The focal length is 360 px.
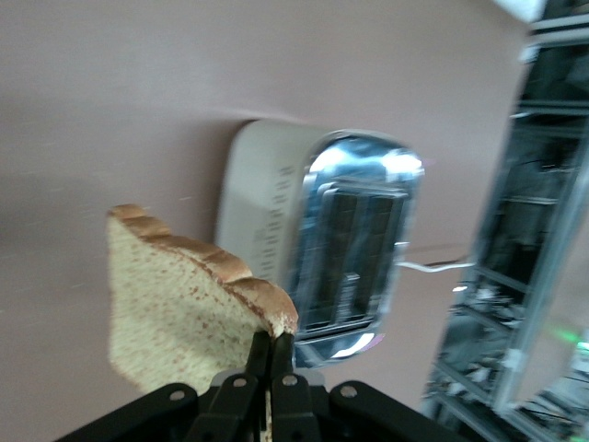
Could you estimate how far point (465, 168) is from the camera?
0.73 metres

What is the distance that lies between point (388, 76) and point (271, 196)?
33.1cm

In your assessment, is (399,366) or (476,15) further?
(399,366)

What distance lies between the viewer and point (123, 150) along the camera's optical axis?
1.235 ft

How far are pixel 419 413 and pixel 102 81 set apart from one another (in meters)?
0.39

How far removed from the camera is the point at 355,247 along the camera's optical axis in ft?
1.17

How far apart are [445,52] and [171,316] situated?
0.62 meters

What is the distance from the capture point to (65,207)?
36.3cm

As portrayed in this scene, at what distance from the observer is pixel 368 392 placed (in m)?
0.11

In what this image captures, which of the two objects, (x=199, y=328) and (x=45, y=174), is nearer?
(x=199, y=328)

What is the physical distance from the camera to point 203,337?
0.565 ft

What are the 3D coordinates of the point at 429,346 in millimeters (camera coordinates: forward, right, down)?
(866, 324, 304)

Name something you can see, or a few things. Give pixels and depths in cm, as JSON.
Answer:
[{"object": "bread", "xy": [184, 305], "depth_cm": 17.7}]

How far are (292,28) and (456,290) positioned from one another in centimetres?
70.0

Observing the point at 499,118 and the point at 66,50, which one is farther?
the point at 499,118

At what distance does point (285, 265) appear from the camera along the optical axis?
1.042 feet

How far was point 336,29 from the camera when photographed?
0.47 metres

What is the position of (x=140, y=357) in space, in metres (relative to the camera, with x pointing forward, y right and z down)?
(0.202, -0.089, 0.077)
